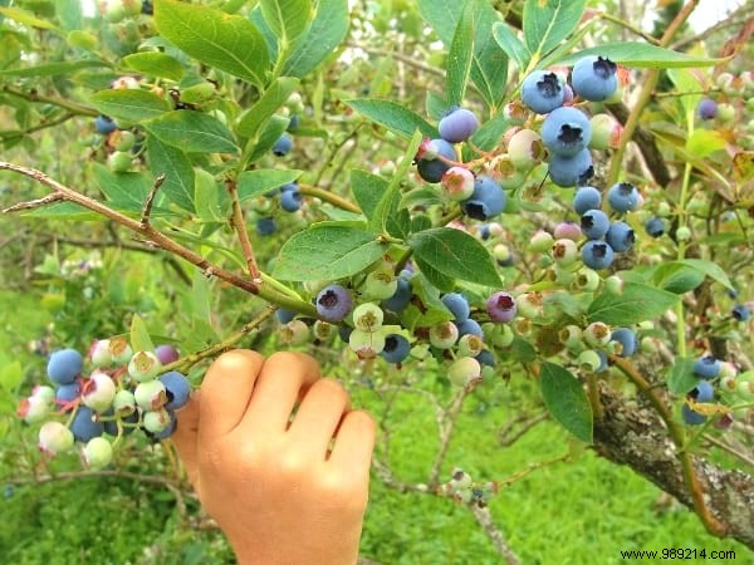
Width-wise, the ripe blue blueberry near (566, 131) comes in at 0.015m.
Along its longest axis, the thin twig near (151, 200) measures 0.017m.
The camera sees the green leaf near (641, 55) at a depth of 0.377m.
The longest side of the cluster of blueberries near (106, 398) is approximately 0.059m.
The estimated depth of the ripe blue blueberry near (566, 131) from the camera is 0.364m.
